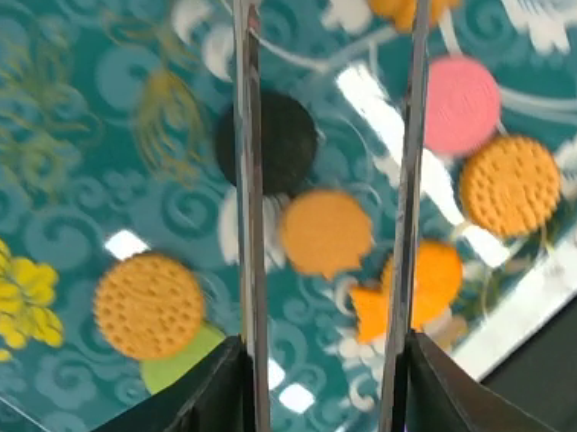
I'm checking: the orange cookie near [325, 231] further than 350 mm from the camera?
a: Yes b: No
b

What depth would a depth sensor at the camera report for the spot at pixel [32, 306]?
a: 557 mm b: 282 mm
b

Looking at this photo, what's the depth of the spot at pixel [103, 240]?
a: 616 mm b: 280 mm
b

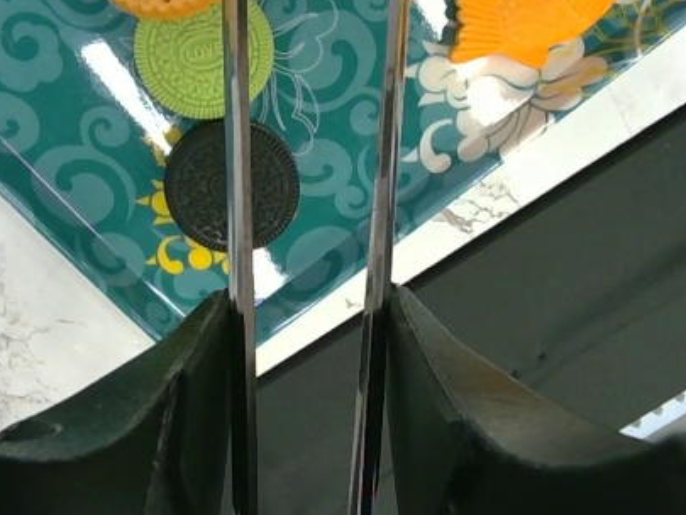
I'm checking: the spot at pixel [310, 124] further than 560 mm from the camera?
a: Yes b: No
b

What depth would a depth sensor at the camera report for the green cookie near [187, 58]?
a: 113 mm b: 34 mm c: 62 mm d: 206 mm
d

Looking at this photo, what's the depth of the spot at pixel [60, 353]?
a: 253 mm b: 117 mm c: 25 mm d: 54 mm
a

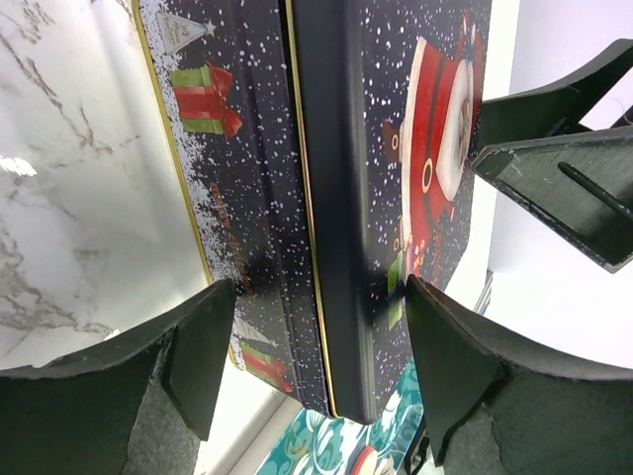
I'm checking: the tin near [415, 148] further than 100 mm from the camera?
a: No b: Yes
b

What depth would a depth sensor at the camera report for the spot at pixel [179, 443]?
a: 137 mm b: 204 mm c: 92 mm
c

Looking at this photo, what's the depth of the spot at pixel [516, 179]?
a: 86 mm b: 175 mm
b

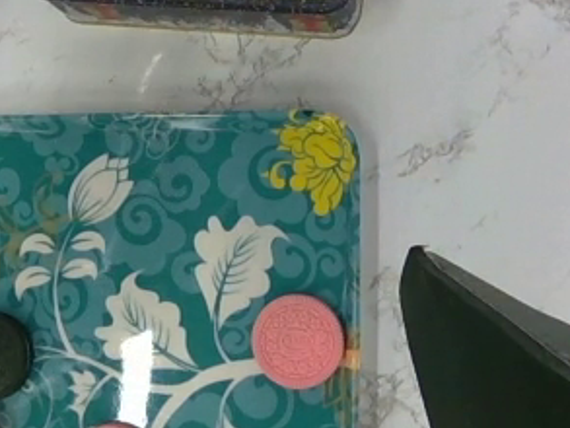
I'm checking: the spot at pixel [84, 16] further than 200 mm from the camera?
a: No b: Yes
b

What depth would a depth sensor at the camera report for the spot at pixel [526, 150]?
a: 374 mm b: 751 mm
a

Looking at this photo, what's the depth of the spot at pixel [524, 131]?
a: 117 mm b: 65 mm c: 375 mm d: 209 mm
c

